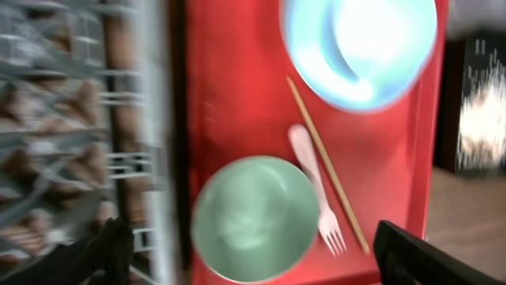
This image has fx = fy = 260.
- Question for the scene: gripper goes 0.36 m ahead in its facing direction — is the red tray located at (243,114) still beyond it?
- No.
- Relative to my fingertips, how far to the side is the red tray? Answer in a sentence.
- The TCP must translate sideways to align with the red tray, by 0.010 m to the left.
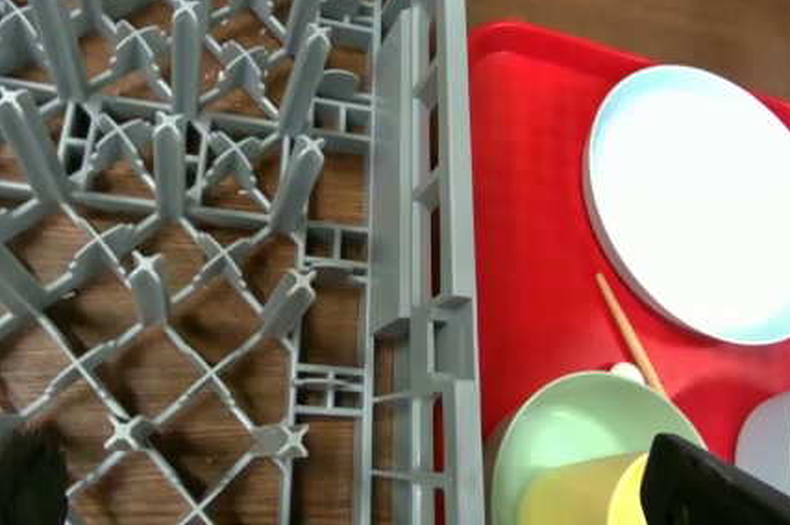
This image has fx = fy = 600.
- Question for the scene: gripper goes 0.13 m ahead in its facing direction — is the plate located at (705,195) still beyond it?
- Yes.
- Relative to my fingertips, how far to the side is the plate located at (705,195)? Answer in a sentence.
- The TCP must translate sideways to align with the plate located at (705,195), by 0.228 m to the right.
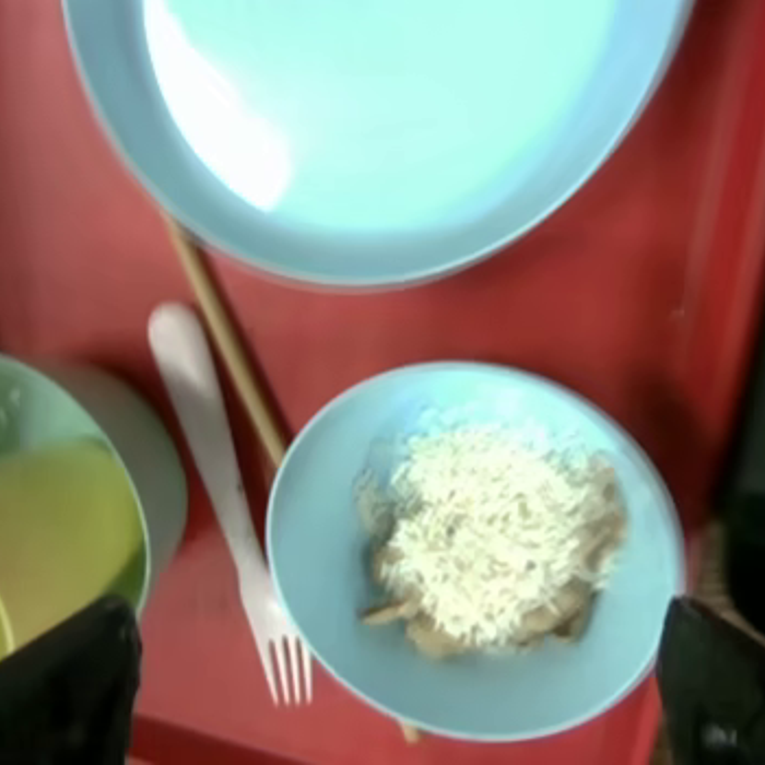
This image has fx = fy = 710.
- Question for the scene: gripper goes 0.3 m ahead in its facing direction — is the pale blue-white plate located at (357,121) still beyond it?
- No.
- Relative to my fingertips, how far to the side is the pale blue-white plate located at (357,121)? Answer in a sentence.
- The TCP must translate sideways to align with the pale blue-white plate located at (357,121), by 0.014 m to the left.
